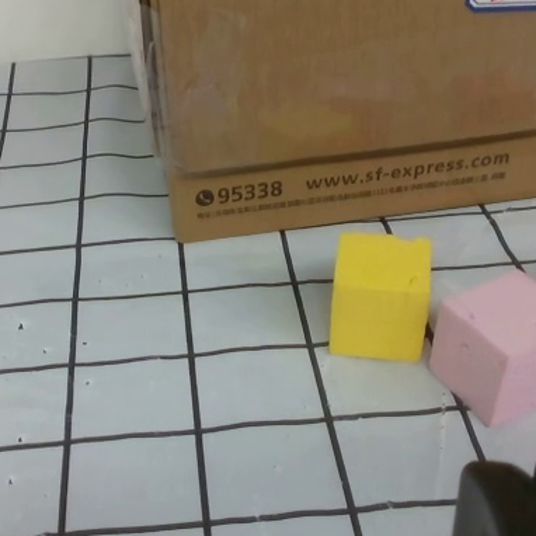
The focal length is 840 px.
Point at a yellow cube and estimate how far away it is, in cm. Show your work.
Position in the image: (378, 298)
Edge pixels: (375, 358), (385, 235)
Size in pixels = sqrt((385 - 375)^2 + (358 - 235)^2) = 123 px
Actual size: about 4.9 cm
Depth = focal length * actual size / size in pixels = 840 * 4.9 / 123 = 33.5 cm
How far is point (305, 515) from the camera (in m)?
0.28
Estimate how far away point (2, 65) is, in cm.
56.7
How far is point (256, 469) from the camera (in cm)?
30.1
